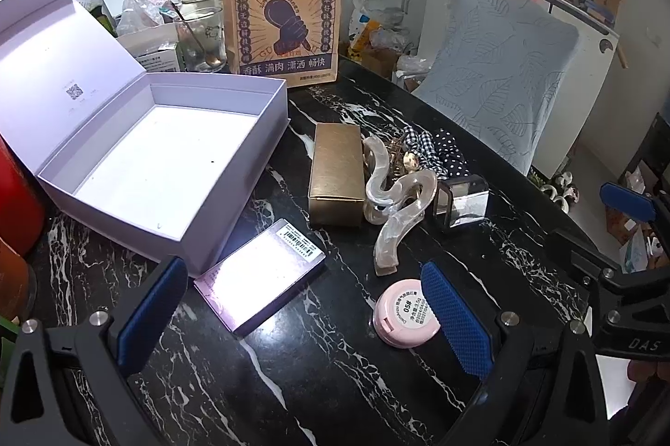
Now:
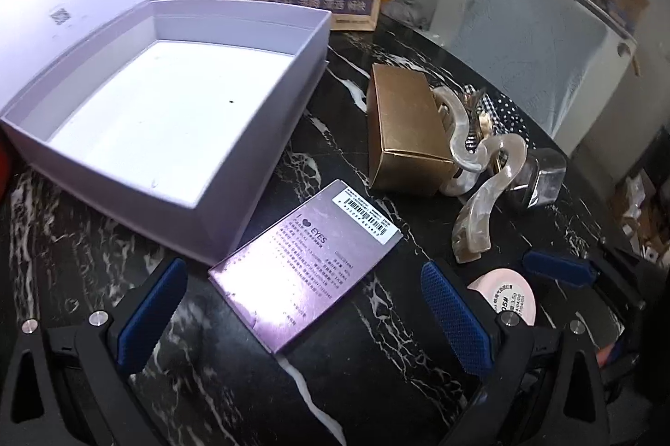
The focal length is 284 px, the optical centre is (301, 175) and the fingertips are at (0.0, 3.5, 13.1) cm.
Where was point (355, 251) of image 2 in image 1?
[288, 268]
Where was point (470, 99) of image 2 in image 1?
[395, 143]
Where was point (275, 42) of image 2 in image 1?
[244, 105]
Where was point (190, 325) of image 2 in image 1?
[183, 318]
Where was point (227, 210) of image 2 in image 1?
[205, 242]
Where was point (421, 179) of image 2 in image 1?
[346, 214]
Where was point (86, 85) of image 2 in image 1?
[101, 147]
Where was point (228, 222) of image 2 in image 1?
[206, 249]
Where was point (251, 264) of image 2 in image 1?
[220, 276]
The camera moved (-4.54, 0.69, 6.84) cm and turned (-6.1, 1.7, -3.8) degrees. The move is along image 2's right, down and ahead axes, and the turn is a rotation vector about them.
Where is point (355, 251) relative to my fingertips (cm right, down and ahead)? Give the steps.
Same point in image 1: (288, 268)
Lens distortion: small
With the camera's turn undone = (288, 268) rotated by (6.1, -1.7, 3.8) degrees = (275, 234)
Disparity in x = 275 - 355 = -80 px
Pixels from centre = 275 - 301 = -26 px
Depth = (focal length * move right - pixels from centre * move ahead) / disparity = (284 * (-4.54) - (-26) * 6.84) / (-80) = (-1289.36 - (-177.84)) / (-80) = -1111.52 / (-80) = 13.9 cm
Right of the camera = (x - centre x) * depth / focal length = (355 - 301) * 13.9 / 284 = 2.6 cm
Down from the camera = (y - centre y) * depth / focal length = (251 - 175) * 13.9 / 284 = 3.7 cm
From the fingertips = (right, down, depth) - fingertips = (2.6, 3.7, 13.9) - (0.0, 3.5, 13.1) = (2.6, 0.2, 0.8) cm
If I closed now, would that point be between the fingertips? maybe
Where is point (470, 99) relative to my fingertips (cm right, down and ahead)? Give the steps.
Same point in image 1: (395, 143)
Lens distortion: too large to triangulate
Estimated depth ≈ 18.3 cm
Right of the camera ≈ 12.8 cm
Down from the camera ≈ -5.8 cm
From the fingertips = (right, down, depth) - fingertips = (12.8, -5.8, 18.3) - (0.0, 3.5, 13.1) = (12.8, -9.3, 5.2) cm
If I closed now, would that point be between the fingertips? no
